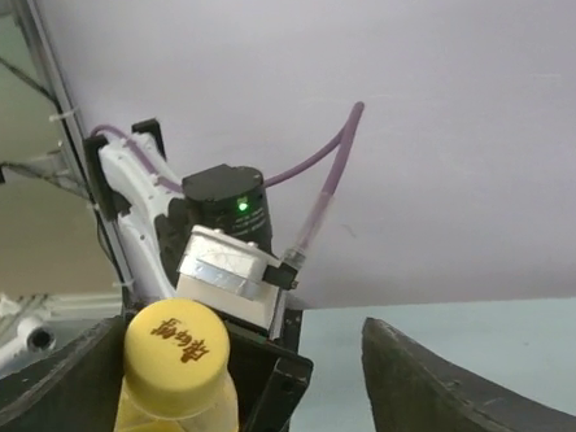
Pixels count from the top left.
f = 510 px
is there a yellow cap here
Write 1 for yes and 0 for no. 1
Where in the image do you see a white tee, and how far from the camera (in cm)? Not in frame
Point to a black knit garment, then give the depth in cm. Black knit garment not found
